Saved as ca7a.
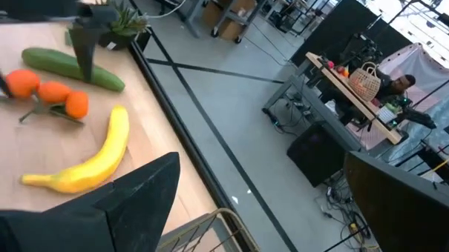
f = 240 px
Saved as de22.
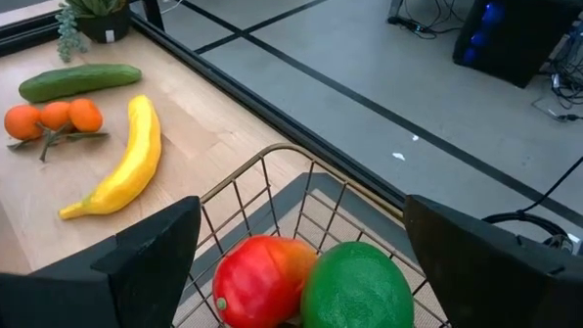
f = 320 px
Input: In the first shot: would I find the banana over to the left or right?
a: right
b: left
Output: b
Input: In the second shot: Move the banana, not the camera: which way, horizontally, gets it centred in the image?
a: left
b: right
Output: b
